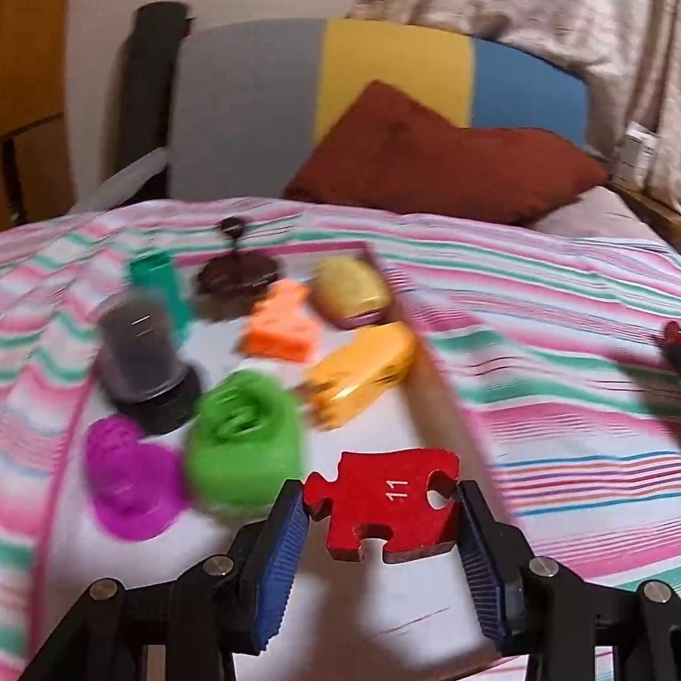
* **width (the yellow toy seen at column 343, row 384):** 0.032 m
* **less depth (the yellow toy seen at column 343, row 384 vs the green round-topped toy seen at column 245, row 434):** the green round-topped toy
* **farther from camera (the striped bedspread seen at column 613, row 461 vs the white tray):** the striped bedspread
